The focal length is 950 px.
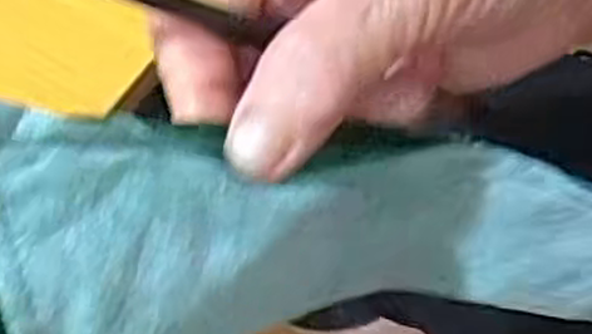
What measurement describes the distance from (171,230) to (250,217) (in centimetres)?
2.0

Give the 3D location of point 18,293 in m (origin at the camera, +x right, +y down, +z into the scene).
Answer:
(-0.057, 0.026, 0.197)

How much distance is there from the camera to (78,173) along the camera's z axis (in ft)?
0.66

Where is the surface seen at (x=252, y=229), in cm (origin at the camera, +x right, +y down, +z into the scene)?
(-1.0, 1.5, 22.5)

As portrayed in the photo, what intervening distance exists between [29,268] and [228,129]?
5.6cm

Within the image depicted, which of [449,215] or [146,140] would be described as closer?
[146,140]

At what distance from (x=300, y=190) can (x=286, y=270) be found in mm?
23

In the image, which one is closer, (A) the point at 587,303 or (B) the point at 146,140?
(B) the point at 146,140

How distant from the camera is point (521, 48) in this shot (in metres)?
0.25

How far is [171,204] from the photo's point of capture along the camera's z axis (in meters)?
0.21

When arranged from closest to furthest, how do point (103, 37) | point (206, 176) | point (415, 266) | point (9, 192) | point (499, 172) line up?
point (9, 192) < point (206, 176) < point (499, 172) < point (415, 266) < point (103, 37)

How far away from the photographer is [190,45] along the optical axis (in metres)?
0.23

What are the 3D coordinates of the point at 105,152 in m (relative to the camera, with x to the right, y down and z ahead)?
(-0.041, -0.003, 0.207)

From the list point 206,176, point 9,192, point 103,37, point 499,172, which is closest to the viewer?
point 9,192

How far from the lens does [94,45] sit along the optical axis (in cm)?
36.8

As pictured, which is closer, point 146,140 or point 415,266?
point 146,140

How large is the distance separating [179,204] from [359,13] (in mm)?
59

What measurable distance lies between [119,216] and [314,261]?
0.06 meters

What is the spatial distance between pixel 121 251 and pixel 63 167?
22 mm

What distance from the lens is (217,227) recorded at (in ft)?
0.72

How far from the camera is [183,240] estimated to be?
215 millimetres

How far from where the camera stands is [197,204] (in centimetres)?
21.6

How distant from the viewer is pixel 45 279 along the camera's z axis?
19.9 cm
